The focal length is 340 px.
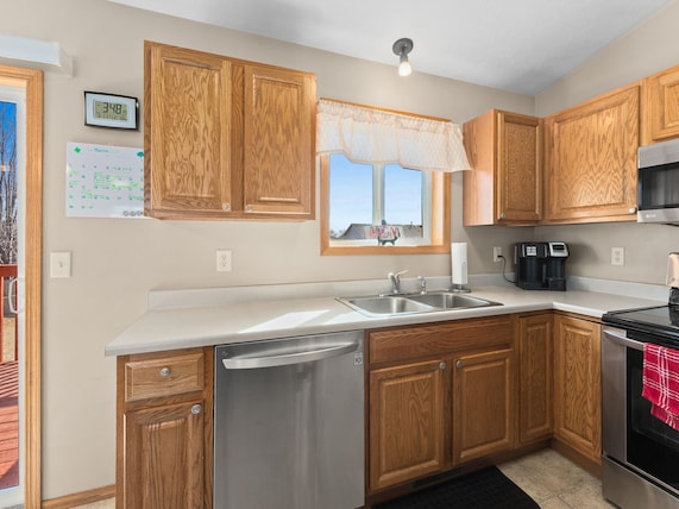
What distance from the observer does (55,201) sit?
67.1 inches

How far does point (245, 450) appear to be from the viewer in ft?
4.47

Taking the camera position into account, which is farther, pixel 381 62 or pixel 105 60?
pixel 381 62

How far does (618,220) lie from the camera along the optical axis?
1.93 m

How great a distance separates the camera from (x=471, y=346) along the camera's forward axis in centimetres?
177

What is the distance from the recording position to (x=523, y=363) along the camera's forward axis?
190 cm

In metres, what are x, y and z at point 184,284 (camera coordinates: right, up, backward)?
(-0.85, -0.17, -1.91)

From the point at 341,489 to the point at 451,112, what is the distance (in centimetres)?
246

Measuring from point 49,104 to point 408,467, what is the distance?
2456 mm

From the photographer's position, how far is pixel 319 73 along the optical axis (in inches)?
84.0

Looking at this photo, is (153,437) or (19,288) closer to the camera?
(153,437)

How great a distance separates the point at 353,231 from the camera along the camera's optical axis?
236 cm

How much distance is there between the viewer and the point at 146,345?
124 centimetres

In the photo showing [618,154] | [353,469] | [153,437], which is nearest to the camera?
[153,437]

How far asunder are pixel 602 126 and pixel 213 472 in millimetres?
2711

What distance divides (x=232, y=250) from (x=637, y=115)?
2.40 meters

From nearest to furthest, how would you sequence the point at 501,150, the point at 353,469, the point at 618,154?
1. the point at 353,469
2. the point at 618,154
3. the point at 501,150

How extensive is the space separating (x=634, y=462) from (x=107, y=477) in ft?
8.33

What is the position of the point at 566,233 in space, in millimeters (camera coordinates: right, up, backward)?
(1741, 159, -2530)

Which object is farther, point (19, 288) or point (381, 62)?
point (381, 62)

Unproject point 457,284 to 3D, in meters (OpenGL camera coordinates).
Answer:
(0.84, -0.22, -2.39)

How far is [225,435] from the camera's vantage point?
52.7 inches

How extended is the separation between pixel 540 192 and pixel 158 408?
258cm
